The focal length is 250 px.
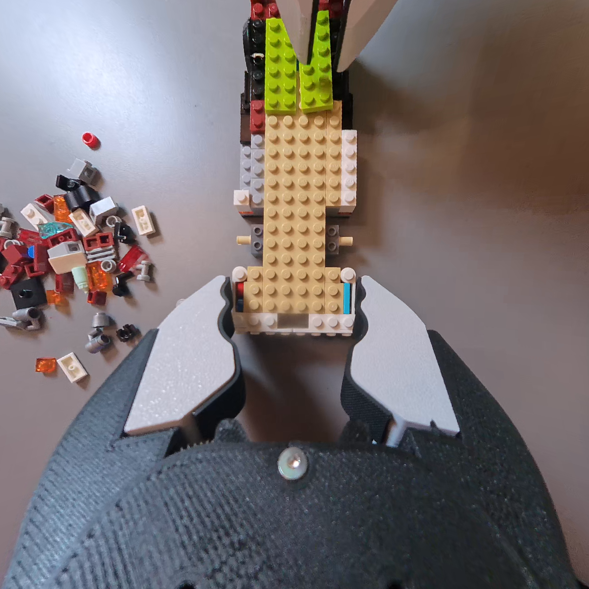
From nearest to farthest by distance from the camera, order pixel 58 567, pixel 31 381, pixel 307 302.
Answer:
pixel 58 567
pixel 307 302
pixel 31 381

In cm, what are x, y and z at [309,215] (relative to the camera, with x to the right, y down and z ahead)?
(0.8, -4.2, 12.9)

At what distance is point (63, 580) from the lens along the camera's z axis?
3.6 centimetres

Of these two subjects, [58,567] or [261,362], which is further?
[261,362]

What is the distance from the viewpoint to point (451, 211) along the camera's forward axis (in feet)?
0.482

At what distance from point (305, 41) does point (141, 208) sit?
0.118m

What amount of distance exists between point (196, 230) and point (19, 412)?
0.496ft

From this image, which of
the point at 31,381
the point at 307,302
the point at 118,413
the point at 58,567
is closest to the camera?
the point at 58,567

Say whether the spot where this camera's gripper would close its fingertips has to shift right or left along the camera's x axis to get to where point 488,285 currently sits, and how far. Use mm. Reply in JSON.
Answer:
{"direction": "right", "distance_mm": 115}

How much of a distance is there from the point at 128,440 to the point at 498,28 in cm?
26.9

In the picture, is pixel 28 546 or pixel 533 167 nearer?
pixel 28 546

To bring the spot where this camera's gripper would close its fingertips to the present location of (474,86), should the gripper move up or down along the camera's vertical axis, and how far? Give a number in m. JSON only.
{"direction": "up", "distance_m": 0.116}

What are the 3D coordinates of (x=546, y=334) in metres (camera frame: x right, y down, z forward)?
(0.146, 0.023, 0.143)

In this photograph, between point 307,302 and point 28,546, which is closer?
point 28,546

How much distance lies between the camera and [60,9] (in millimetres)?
155

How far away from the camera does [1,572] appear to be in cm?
14.4

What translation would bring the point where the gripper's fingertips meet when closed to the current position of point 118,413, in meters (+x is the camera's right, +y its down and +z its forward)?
(-0.044, 0.039, -0.082)

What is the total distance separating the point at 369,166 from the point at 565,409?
0.591 feet

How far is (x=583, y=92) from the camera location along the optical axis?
0.147 meters

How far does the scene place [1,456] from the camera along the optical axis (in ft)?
0.481

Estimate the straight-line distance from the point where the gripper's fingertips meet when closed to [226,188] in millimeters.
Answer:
69

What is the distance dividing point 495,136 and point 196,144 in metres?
0.180

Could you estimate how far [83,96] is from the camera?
154 mm

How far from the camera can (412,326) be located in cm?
9.2

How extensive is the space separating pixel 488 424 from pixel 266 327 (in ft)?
0.303

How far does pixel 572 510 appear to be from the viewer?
5.47 inches

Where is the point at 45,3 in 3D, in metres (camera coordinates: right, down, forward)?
(-0.157, -0.183, 0.156)
